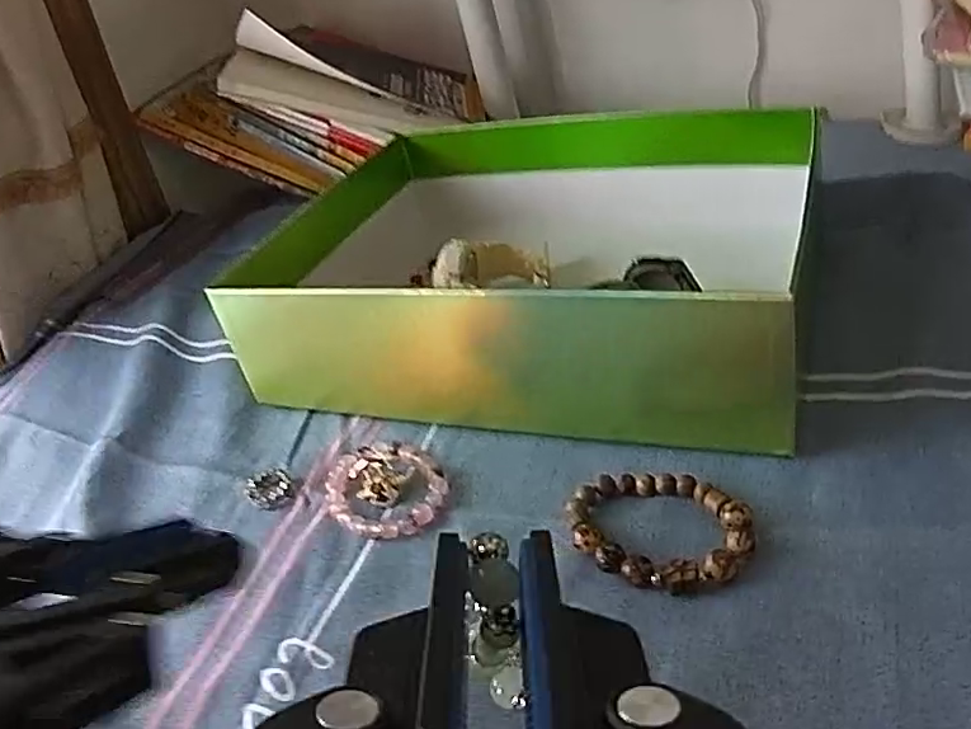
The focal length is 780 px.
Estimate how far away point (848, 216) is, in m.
0.425
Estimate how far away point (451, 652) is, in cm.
8.7
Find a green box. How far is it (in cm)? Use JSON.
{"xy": [315, 315], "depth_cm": 34.5}
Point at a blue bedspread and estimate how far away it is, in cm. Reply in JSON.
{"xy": [878, 561], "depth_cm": 23.8}
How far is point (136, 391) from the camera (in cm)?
44.7
